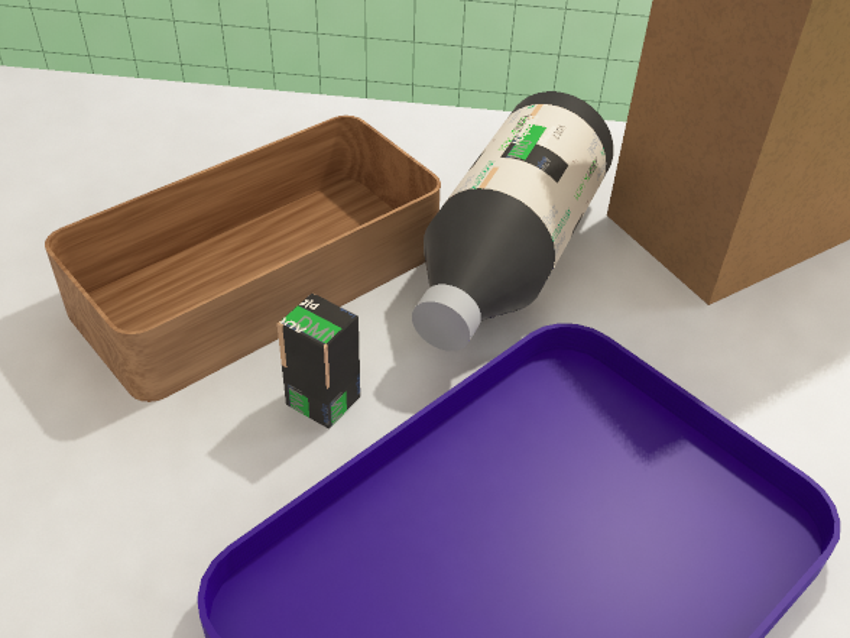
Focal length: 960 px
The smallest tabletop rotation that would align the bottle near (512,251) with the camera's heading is 23 degrees.
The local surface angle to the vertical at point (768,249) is 0 degrees.
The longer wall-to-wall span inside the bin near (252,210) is 18.2 centimeters.
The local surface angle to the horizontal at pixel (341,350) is 90 degrees.
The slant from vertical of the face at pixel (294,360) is 0 degrees.
